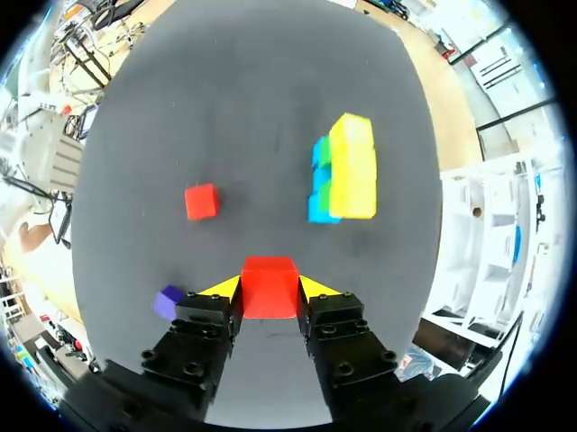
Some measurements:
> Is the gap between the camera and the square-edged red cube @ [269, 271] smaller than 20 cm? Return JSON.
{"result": true}
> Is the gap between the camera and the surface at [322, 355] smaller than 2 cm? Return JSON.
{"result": false}
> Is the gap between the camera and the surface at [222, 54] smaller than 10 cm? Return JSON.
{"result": false}
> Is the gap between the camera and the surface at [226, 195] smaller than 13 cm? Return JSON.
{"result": false}
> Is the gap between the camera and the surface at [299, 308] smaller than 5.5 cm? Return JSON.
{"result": false}
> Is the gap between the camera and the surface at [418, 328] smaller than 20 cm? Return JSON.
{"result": false}
